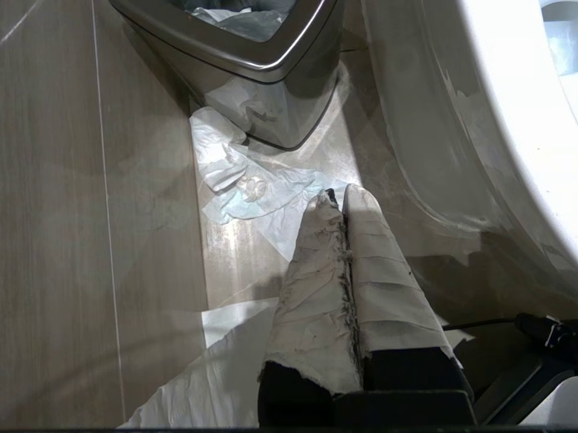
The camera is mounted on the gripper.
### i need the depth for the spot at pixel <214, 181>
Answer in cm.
63.2

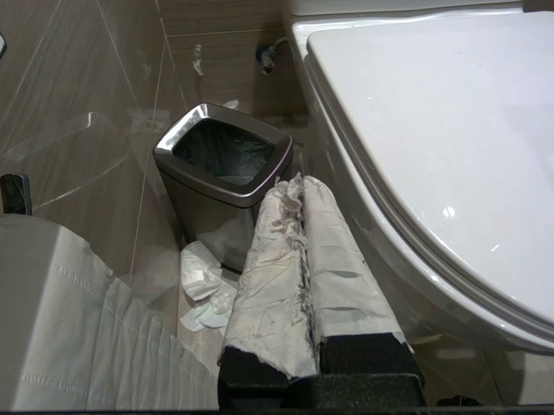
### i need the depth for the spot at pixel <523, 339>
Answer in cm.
36.2

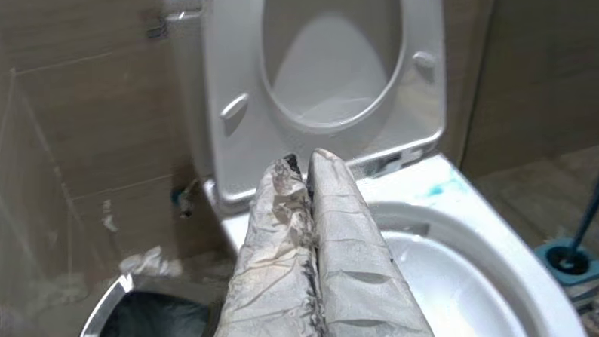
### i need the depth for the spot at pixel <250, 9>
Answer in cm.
64.9

